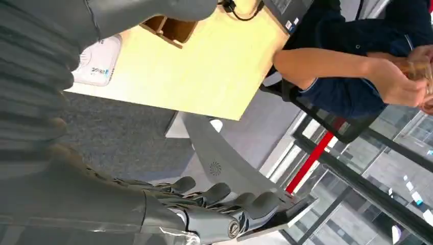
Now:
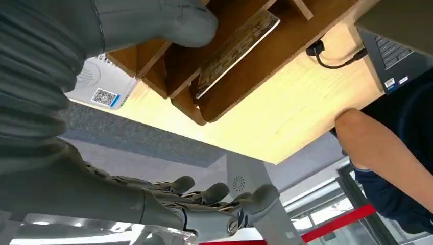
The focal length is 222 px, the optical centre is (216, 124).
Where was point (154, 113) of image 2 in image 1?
[132, 88]
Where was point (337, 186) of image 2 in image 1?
[298, 148]
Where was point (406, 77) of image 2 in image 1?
[297, 18]
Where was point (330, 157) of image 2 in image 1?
[282, 125]
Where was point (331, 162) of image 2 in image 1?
[284, 129]
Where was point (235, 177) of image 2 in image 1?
[211, 165]
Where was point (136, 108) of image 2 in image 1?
[118, 87]
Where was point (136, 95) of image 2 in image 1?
[116, 74]
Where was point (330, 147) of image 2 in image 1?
[279, 116]
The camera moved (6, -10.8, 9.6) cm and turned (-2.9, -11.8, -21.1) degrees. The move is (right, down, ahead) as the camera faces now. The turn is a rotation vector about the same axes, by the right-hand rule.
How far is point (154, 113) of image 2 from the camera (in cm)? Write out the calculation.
Match in image 1: (132, 88)
Lens distortion: small
Corrected for the turn = (132, 88) rotated by (2.9, 11.8, 21.1) degrees = (199, 60)
Parallax in y = 60 - 113 = -53 px
Pixels from centre = 60 - 124 = -64 px
Depth = (focal length * move down - pixels from centre * move ahead) / parallax = (222 * (-10.8) - (-64) * 9.6) / (-53) = (-2397.6 - (-614.4)) / (-53) = -1783.2 / (-53) = 33.6 cm
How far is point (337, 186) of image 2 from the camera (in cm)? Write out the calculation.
Match in image 1: (298, 148)
Lens distortion: small
Corrected for the turn = (298, 148) rotated by (2.9, 11.8, 21.1) degrees = (339, 178)
Parallax in y = 178 - 186 = -8 px, too small to triangulate
Estimated depth: about 354.9 cm
